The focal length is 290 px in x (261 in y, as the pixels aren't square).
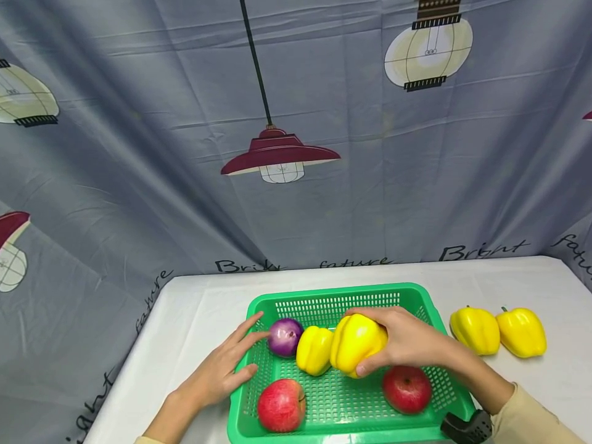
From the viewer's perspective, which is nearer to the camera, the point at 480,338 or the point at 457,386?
the point at 457,386

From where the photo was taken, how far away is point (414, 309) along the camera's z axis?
1.824 ft

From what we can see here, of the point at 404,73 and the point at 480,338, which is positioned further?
the point at 480,338

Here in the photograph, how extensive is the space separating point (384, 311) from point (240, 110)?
0.387 m

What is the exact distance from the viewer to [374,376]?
0.511 m

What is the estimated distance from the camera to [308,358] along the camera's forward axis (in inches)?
20.43

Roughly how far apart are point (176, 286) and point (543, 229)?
0.903 m

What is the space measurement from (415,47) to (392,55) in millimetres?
32

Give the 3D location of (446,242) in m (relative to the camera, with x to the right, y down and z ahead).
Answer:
(0.359, 0.055, 0.664)

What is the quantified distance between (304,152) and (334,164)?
0.201ft

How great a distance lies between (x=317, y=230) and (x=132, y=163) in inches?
14.49

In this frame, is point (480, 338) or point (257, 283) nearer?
point (480, 338)

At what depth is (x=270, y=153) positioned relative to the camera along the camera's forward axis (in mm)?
492

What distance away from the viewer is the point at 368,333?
1.324 ft

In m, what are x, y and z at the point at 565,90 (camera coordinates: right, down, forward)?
(0.407, -0.221, 0.407)

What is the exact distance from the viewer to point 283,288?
71.6 centimetres

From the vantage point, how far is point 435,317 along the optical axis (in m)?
0.487

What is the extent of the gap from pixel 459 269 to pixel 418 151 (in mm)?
370

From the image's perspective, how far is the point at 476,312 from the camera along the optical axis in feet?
1.724

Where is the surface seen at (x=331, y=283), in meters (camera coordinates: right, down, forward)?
(0.089, 0.167, 0.707)

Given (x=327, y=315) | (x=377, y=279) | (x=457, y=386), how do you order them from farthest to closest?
1. (x=377, y=279)
2. (x=327, y=315)
3. (x=457, y=386)

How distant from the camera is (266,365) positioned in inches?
21.46

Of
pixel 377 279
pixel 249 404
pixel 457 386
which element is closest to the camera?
pixel 457 386
